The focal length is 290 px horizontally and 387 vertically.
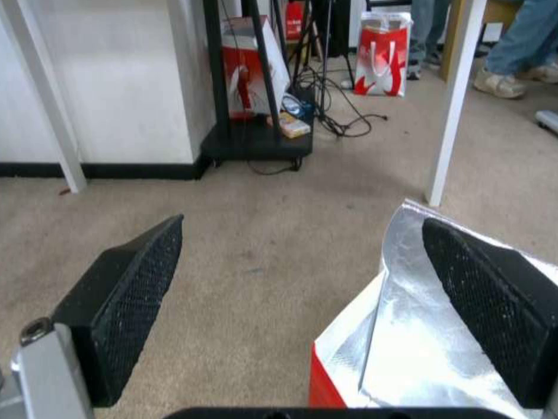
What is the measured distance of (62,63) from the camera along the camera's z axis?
93.1cm

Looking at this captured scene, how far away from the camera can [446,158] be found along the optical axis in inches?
31.47

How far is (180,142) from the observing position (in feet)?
3.269

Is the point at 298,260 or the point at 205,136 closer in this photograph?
the point at 298,260

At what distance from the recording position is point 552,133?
1191 mm

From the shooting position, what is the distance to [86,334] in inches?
2.41

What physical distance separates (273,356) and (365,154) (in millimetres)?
789

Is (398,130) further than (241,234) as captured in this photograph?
Yes

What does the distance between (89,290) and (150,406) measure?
19.18 inches

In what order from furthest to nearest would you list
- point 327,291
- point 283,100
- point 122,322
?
point 283,100, point 327,291, point 122,322

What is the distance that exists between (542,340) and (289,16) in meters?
2.400

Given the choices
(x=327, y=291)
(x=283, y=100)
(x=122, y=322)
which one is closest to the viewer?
(x=122, y=322)

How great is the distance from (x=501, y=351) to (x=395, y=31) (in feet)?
5.569

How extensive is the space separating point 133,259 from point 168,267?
0.020 m

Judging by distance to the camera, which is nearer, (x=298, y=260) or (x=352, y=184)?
(x=298, y=260)

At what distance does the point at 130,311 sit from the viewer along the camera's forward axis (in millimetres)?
75

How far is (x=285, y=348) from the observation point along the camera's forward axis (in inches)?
21.33

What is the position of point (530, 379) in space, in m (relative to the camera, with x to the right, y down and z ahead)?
(0.063, 0.032, 0.072)

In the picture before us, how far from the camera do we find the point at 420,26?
6.183 ft

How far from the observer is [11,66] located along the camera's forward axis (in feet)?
3.136

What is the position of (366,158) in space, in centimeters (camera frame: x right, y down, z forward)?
(33.4, -14.5, 110.8)

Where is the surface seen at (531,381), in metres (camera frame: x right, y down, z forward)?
(0.063, 0.032, 0.072)

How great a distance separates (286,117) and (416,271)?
0.902m
